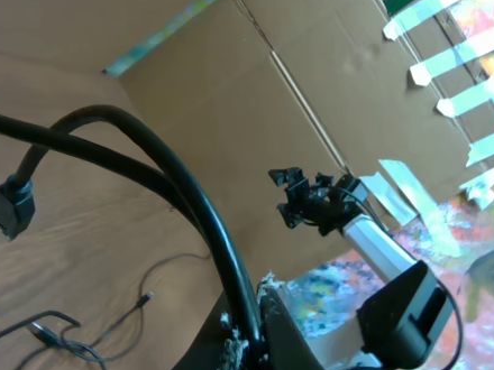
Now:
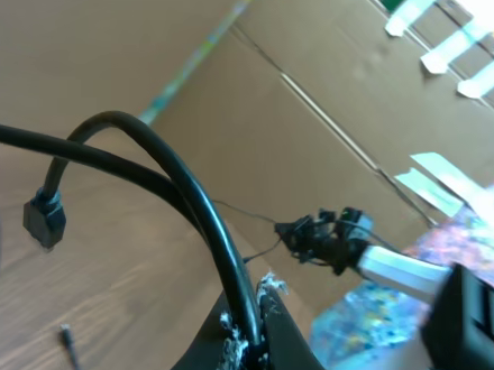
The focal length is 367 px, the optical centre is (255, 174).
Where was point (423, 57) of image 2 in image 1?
[412, 67]
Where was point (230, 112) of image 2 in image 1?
[211, 78]
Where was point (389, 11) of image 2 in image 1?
[389, 14]
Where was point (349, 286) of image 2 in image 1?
[293, 275]
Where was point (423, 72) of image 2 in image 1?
[408, 81]
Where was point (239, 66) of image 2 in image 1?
[230, 33]
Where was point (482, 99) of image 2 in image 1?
[455, 119]
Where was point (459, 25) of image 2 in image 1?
[452, 43]
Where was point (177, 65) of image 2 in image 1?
[166, 16]
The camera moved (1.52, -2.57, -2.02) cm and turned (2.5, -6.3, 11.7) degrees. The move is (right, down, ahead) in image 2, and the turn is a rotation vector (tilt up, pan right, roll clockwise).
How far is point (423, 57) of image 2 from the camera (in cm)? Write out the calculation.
In image 1: (412, 67)
Lens distortion: small
Without the rotation = (412, 67) rotated by (-2.5, 6.3, -11.7) degrees = (434, 44)
Parallax in y = 44 - 57 = -13 px
Pixels from centre = 44 - 174 = -130 px
Depth = (focal length * move down - pixels from centre * move ahead) / parallax = (367 * (-2.57) - (-130) * (-2.02)) / (-13) = (-943.19 - 262.6) / (-13) = -1205.79 / (-13) = 92.8 cm
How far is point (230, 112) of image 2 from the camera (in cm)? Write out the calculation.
In image 1: (211, 78)
Lens distortion: small
Without the rotation = (211, 78) rotated by (-2.5, 6.3, -11.7) degrees = (235, 102)
Parallax in y = 102 - 112 = -10 px
Pixels from centre = 102 - 174 = -72 px
Depth = (focal length * move down - pixels from centre * move ahead) / parallax = (367 * (-2.57) - (-72) * (-2.02)) / (-10) = (-943.19 - 145.44) / (-10) = -1088.63 / (-10) = 108.9 cm
